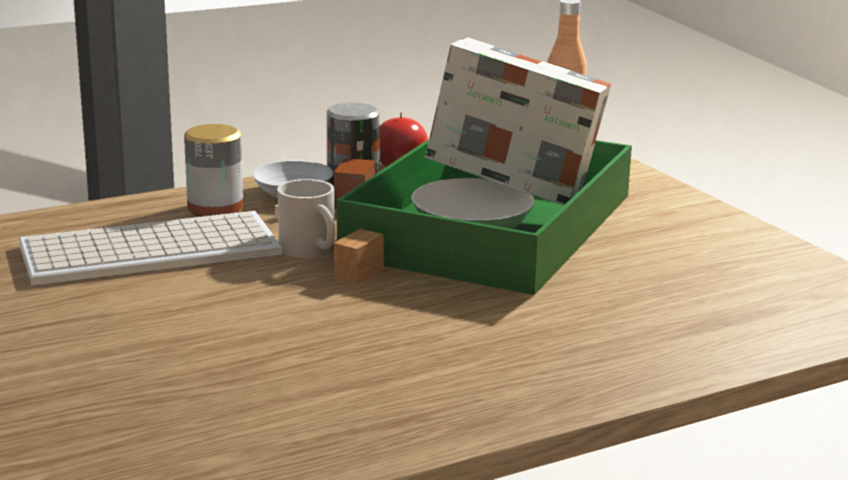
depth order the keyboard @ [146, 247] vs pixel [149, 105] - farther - pixel [149, 105]
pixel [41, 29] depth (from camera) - 20 ft
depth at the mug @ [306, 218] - 6 ft
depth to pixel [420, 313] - 5 ft
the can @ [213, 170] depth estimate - 6 ft
